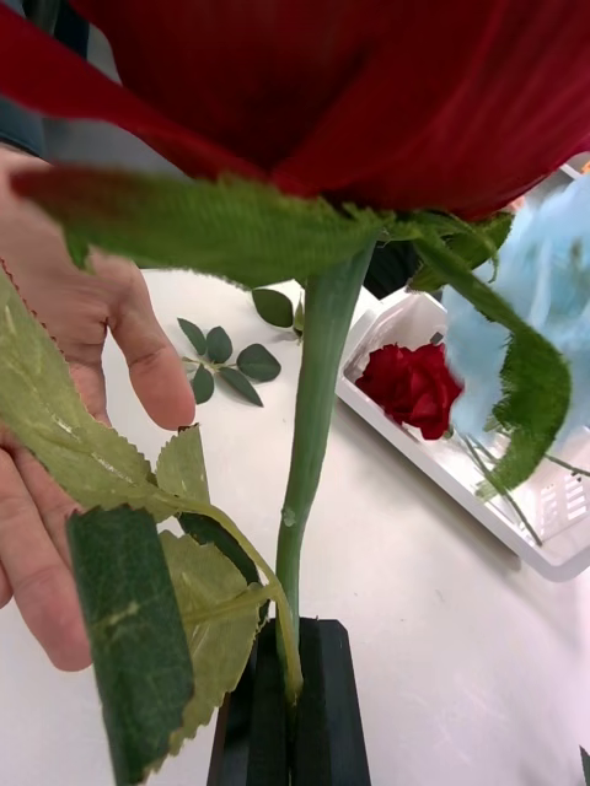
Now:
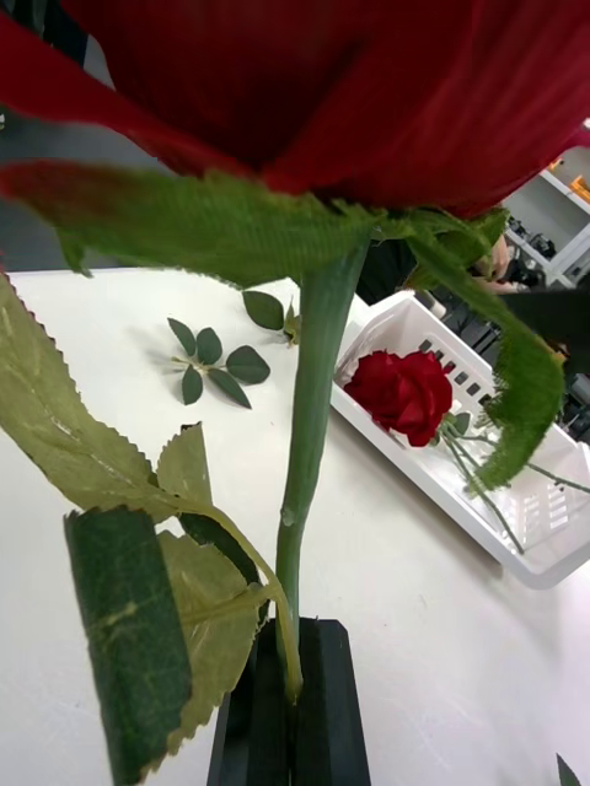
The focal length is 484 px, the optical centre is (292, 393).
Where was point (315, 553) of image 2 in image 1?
[330, 549]
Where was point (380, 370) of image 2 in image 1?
[391, 364]
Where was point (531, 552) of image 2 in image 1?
[549, 543]
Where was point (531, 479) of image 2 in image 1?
[548, 470]
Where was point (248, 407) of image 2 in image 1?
[260, 404]
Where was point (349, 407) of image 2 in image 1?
[361, 402]
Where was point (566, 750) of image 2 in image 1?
[589, 744]
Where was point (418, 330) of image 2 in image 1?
[429, 323]
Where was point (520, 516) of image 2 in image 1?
[537, 507]
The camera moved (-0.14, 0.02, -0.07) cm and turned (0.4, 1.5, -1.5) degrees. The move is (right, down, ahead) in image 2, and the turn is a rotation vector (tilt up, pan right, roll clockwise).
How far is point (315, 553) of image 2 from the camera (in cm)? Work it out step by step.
Same point in image 1: (330, 549)
Lens distortion: small
Corrected for the turn = (330, 549) rotated by (-0.4, -1.5, 1.5) degrees = (313, 553)
Disparity in x = 313 - 315 = -2 px, too small to triangulate
Depth ~ 42.0 cm
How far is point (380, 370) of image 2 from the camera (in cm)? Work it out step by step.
Same point in image 1: (391, 364)
Lens distortion: small
Corrected for the turn = (391, 364) rotated by (-0.4, -1.5, 1.5) degrees = (379, 370)
Disparity in x = 379 - 380 = -1 px, too small to triangulate
Depth ~ 58.9 cm
